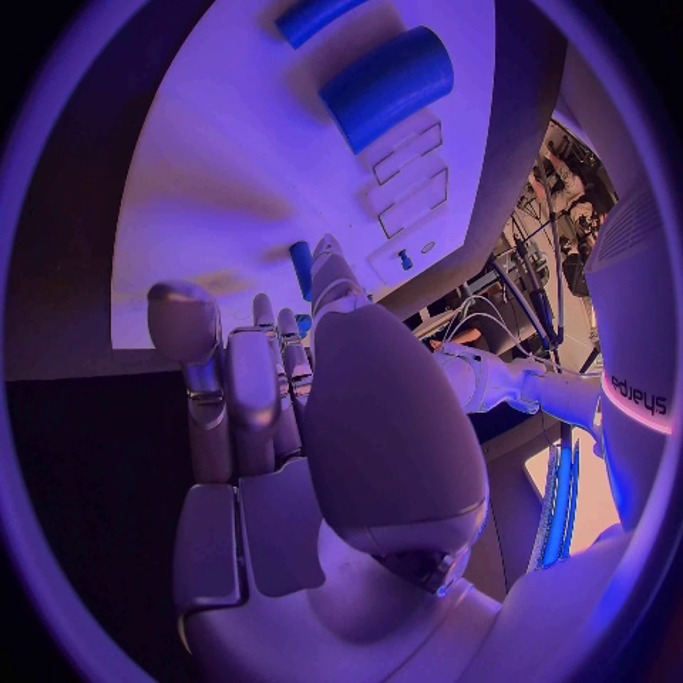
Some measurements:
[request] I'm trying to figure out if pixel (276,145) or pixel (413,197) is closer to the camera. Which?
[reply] pixel (276,145)
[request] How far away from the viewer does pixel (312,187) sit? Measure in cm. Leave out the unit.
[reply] 12.0
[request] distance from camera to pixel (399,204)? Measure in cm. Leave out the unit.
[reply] 14.0
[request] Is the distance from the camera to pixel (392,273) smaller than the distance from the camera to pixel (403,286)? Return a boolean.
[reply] true
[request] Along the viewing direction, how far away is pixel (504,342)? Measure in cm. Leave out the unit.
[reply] 118.1
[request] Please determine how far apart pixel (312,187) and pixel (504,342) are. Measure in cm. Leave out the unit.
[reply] 171.3
